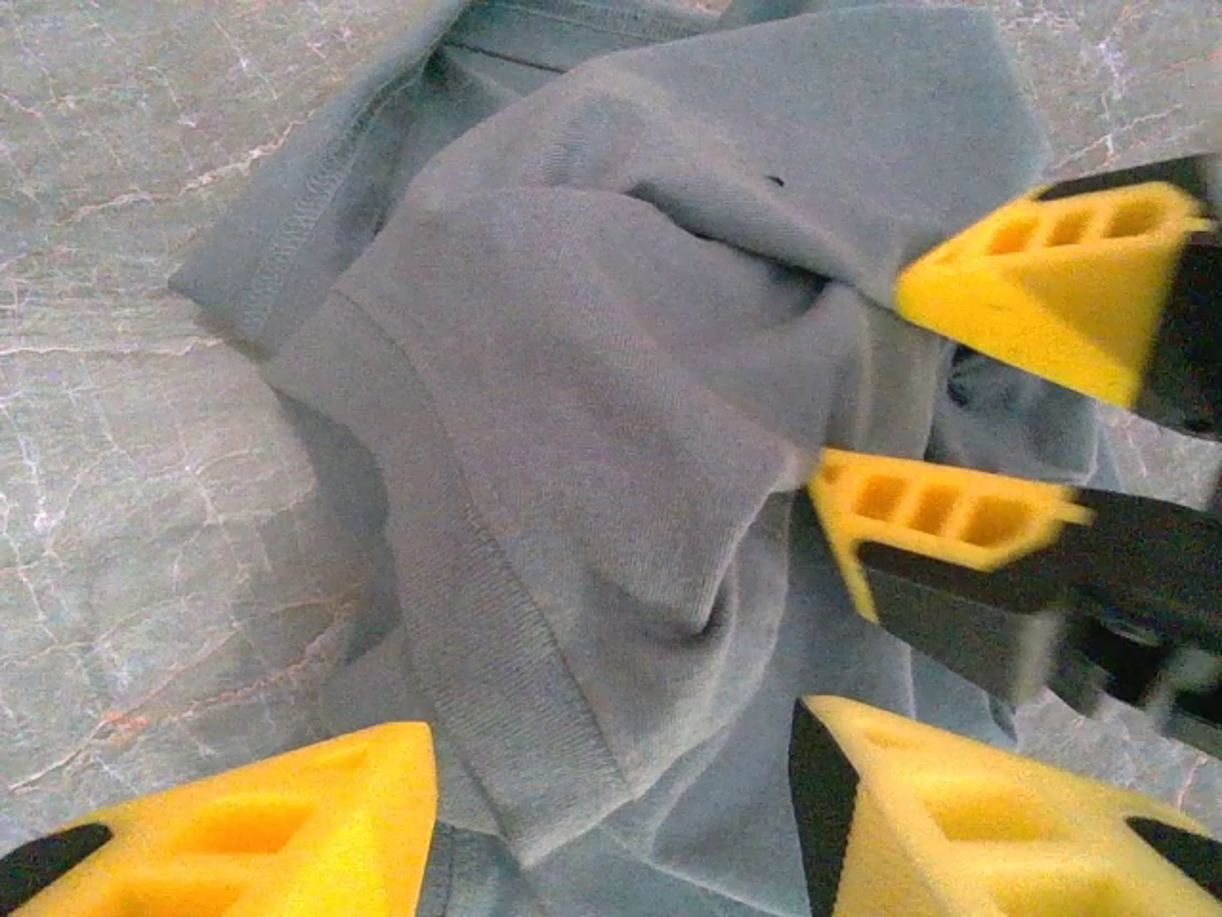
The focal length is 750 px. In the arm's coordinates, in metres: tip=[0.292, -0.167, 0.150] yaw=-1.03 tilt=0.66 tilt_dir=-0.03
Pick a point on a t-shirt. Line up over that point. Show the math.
T-shirt: pixel (575, 381)
Spot straight below the gripper: (525, 681)
Offset right in the picture ~ 0.010 m
Offset up in the picture ~ 0.054 m
Picture right, in the arm's axes = (cos(yaw), sin(yaw)) = (cos(-1.03), sin(-1.03)) = (0.515, -0.857)
Picture up, in the arm's axes = (-sin(yaw), cos(yaw)) = (0.857, 0.515)
Move = offset right * picture right + offset up * picture up = 0.010 * (0.515, -0.857) + 0.054 * (0.857, 0.515) = (0.051, 0.019) m
Goal = tip + move = (0.292, -0.167) + (0.051, 0.019) = (0.343, -0.148) m
Distance to move = sqrt(0.051**2 + 0.019**2) = 0.054 m
Lined up before the move (within 0.02 m)? 0.054 >= 0.02, so no
